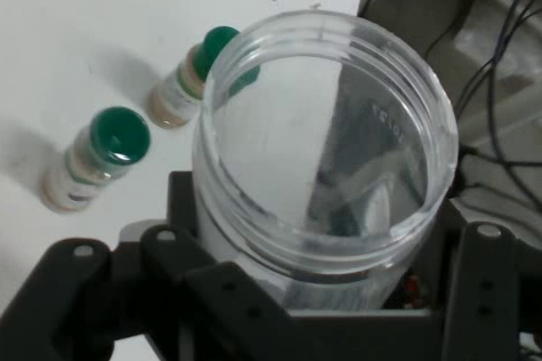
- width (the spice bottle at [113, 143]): 3.3 cm
